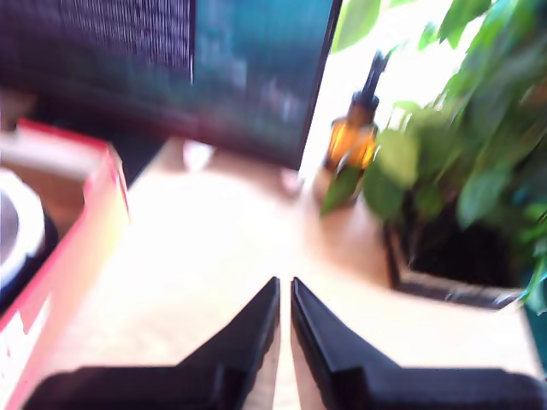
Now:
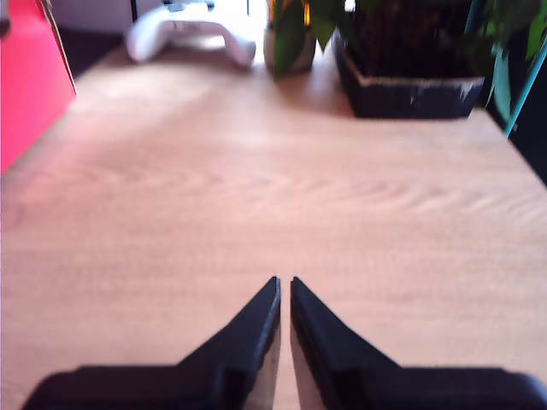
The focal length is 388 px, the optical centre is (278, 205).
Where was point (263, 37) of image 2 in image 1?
[316, 166]
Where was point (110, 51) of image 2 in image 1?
[166, 146]
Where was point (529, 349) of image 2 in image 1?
out of view
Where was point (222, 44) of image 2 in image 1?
hidden
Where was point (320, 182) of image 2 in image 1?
hidden
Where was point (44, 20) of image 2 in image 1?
[116, 186]
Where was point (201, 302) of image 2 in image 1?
out of view
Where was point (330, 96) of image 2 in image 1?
[370, 253]
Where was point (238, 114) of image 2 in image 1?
[281, 269]
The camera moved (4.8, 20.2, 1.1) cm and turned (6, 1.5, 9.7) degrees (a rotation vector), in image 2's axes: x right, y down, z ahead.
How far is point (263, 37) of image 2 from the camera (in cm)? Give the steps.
Same point in image 1: (316, 166)
Lens distortion: small
Without the rotation = (316, 166) rotated by (-6, -1.5, -9.7) degrees = (302, 202)
Shift in y = 202 - 37 = 165 px
Pixels from centre = 202 - 205 = -3 px
Depth = (focal length * move down - pixels from centre * move ahead) / shift = (388 * 20.2 - (-3) * 1.1) / 165 = (7837.6 - (-3.3)) / 165 = 7840.9 / 165 = 47.5 cm
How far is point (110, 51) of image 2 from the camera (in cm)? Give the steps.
Same point in image 1: (166, 146)
Lens distortion: small
Without the rotation = (166, 146) rotated by (-6, -1.5, -9.7) degrees = (151, 207)
Shift in y = 207 - 51 = 156 px
Pixels from centre = 207 - 205 = 2 px
Depth = (focal length * move down - pixels from centre * move ahead) / shift = (388 * 20.2 - 2 * 1.1) / 156 = (7837.6 - 2.2) / 156 = 7835.4 / 156 = 50.2 cm
